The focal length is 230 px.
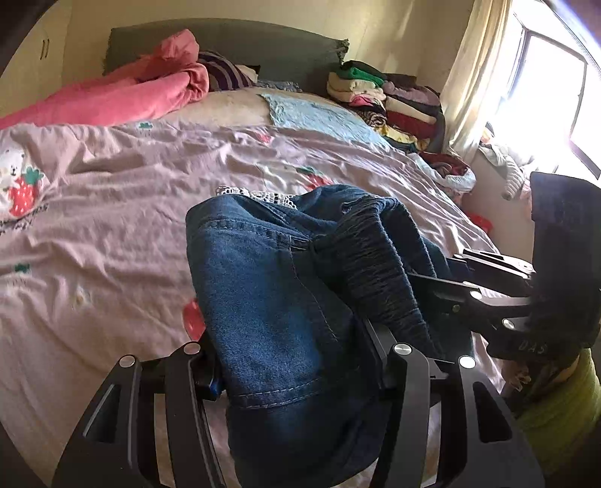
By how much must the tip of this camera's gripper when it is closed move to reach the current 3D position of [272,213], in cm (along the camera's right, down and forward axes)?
(-1.6, -5.7, 1.9)

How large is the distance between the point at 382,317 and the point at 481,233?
21.31 inches

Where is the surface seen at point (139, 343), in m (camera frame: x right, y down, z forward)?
(-0.135, 0.081, 0.149)

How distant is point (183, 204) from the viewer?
27.4cm

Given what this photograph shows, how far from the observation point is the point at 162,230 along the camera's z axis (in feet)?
0.78

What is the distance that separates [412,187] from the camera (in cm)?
54.3

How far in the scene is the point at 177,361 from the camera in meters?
0.07

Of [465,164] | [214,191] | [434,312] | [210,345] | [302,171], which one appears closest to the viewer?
[210,345]

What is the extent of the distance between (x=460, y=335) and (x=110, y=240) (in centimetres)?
33.3

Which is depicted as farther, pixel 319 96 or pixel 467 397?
pixel 319 96

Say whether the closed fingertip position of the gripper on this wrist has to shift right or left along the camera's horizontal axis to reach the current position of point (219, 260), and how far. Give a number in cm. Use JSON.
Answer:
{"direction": "left", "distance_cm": 3.6}

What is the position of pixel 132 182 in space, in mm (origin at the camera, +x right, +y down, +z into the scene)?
(-248, -98, 271)

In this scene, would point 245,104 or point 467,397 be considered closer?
point 467,397

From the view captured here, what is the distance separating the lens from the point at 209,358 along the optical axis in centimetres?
7.4

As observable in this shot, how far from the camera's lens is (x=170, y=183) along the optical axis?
291 mm

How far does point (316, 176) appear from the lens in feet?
1.35

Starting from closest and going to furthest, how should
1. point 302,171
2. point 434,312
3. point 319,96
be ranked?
point 434,312
point 302,171
point 319,96

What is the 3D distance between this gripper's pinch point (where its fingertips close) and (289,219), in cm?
5.8

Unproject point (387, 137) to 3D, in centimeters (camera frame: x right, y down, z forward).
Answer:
(66.8, -82.1, 150.2)

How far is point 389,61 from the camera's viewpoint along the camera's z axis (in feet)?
5.61

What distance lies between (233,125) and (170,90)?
0.33 metres

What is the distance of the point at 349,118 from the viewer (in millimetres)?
1086

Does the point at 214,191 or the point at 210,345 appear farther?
the point at 214,191

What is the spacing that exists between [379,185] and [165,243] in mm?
410

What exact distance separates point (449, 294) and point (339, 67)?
2.15m

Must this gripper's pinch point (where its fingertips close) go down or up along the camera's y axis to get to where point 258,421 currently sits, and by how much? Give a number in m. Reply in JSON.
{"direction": "down", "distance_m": 0.028}

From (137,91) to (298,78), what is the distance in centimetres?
152.9
